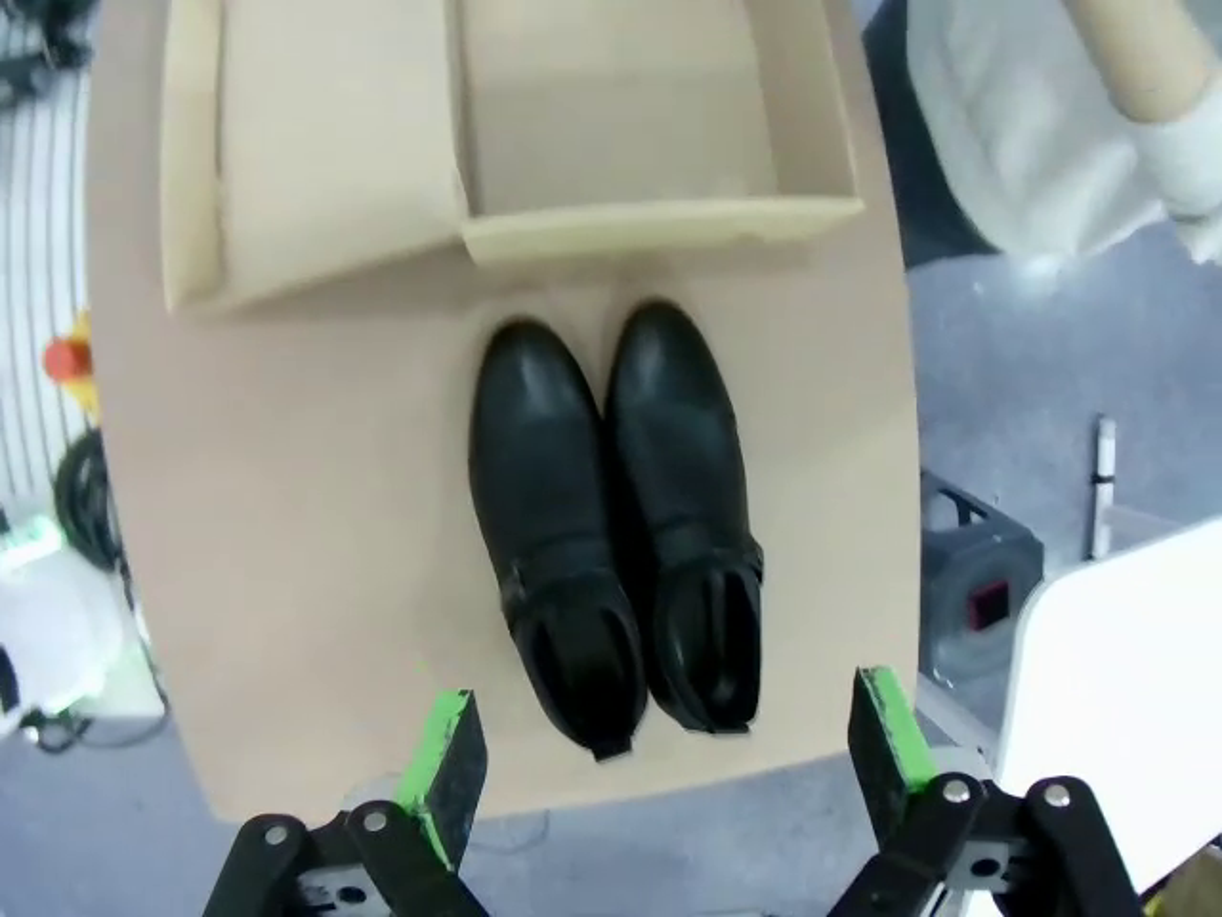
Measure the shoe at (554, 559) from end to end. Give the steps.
True size ≈ 25.4 cm
Edges: (512, 324), (588, 749)
Apparent size = √((588 - 512)² + (749 - 324)²) = 432 px
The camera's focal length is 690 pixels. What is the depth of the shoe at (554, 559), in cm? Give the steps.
Depth = focal length · true size / apparent size = 690 · 25.4 / 432 = 40.6 cm
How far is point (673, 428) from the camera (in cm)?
40.1
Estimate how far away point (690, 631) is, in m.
0.389
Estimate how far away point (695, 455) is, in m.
0.399
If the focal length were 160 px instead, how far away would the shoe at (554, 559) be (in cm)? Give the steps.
Depth = focal length · true size / apparent size = 160 · 25.4 / 432 = 9.4 cm
